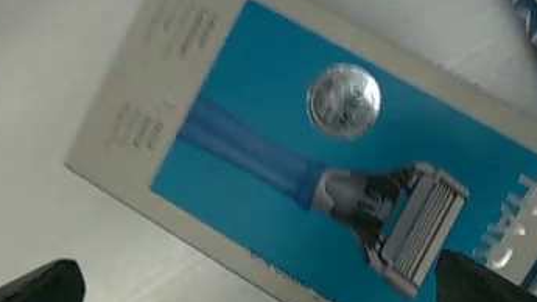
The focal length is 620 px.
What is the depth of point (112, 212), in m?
0.30
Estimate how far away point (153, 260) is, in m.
0.30
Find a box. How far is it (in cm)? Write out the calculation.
Pixel: (284, 139)
Opposite edges: (120, 48), (522, 278)
Size in the image = √((522 - 120)² + (278 - 48)²) = 463 px
Actual size ≈ 18.4 cm
Depth = focal length · actual size / size in the image = 620 · 18.4 / 463 = 24.6 cm
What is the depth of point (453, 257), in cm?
13.9
